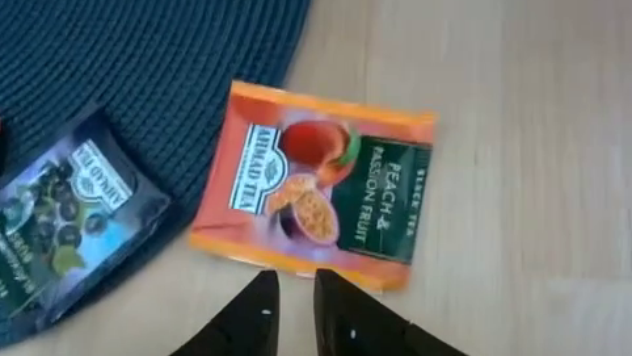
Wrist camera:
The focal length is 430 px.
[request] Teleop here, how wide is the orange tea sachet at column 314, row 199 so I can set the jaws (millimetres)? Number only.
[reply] 75
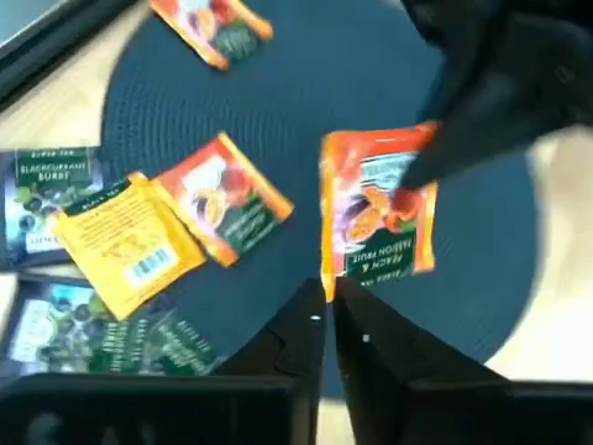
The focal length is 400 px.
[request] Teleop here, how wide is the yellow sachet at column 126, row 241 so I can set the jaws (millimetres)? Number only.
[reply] 63
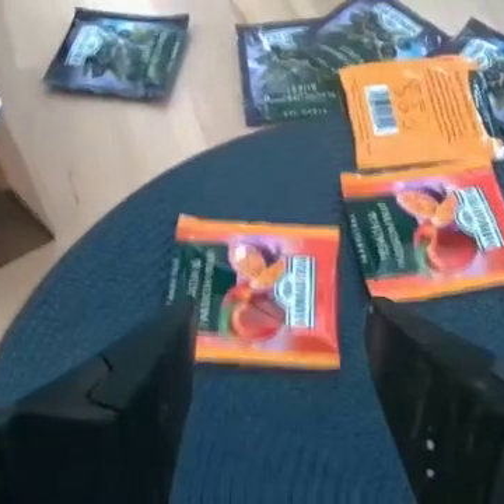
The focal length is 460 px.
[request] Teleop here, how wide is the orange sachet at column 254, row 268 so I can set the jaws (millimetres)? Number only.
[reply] 74
